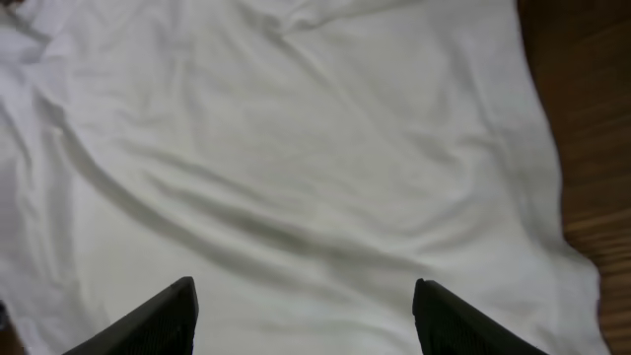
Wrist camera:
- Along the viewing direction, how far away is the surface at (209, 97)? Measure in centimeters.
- 27 cm
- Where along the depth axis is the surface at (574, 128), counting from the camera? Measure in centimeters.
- 17 cm
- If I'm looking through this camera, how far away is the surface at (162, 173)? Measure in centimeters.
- 30 cm
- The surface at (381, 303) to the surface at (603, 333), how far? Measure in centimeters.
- 12 cm
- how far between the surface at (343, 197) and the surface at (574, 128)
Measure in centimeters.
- 14 cm
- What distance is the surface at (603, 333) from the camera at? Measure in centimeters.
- 17 cm
